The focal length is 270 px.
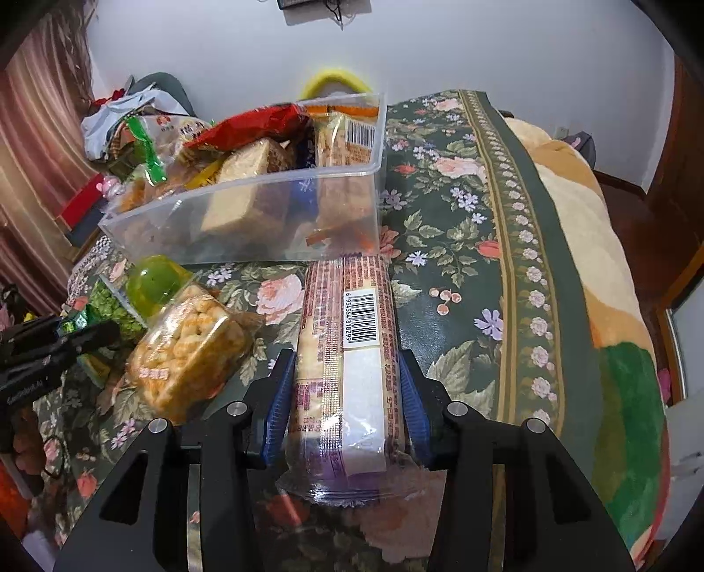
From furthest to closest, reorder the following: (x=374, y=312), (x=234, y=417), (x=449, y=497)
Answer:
(x=374, y=312) > (x=234, y=417) > (x=449, y=497)

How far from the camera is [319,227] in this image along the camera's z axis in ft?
0.51

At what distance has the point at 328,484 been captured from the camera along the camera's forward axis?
3.29 inches

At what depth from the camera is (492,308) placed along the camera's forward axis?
139 millimetres

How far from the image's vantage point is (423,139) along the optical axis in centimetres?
29.5

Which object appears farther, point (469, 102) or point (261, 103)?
point (261, 103)

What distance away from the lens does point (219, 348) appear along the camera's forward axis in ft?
0.43

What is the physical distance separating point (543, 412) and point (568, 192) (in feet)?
0.74

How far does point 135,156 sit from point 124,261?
138.8 cm

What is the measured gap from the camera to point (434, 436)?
2.62 inches

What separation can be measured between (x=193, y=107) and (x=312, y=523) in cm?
193.0

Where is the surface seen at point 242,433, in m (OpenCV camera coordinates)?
(-0.030, 0.042, 0.068)

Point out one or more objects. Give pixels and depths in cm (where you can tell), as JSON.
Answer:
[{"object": "plush blanket", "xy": [594, 247]}, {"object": "long cracker sleeve", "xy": [352, 317], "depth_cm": 11.8}]

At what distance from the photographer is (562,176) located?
0.20m

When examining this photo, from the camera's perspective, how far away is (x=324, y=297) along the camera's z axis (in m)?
0.13

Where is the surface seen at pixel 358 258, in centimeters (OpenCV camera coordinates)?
(0.8, -1.8, 14.4)

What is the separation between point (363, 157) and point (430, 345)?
126 millimetres

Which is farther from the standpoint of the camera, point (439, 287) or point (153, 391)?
point (439, 287)
